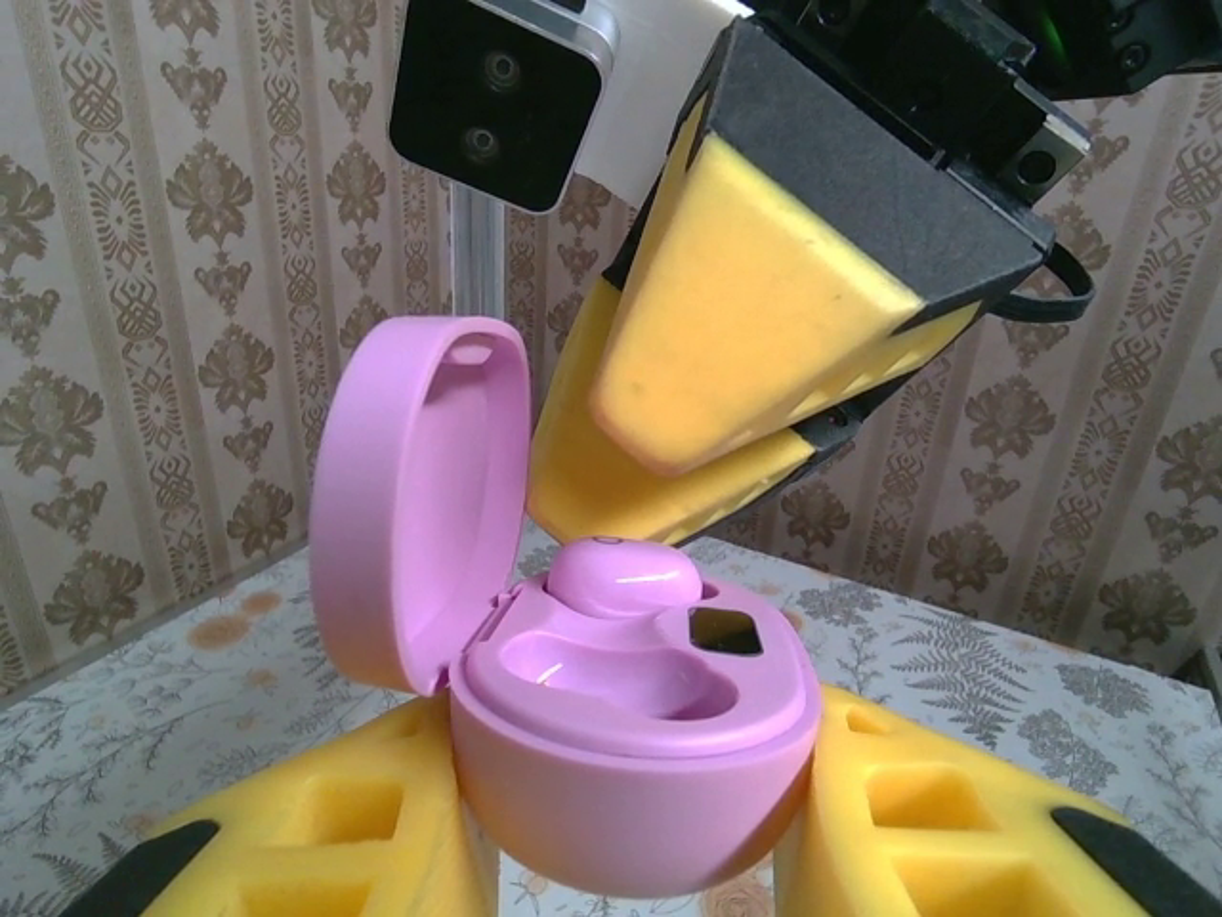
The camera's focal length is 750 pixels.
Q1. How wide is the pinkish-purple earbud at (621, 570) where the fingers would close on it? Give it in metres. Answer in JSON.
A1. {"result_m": 0.010}

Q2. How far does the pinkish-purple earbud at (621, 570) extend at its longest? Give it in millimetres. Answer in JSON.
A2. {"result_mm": 20}

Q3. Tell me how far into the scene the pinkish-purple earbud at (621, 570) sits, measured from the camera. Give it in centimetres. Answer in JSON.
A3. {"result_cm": 9.6}

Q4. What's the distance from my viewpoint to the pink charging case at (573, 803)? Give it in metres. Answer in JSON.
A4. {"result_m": 0.063}

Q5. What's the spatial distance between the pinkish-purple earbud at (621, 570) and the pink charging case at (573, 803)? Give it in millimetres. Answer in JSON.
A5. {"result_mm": 36}

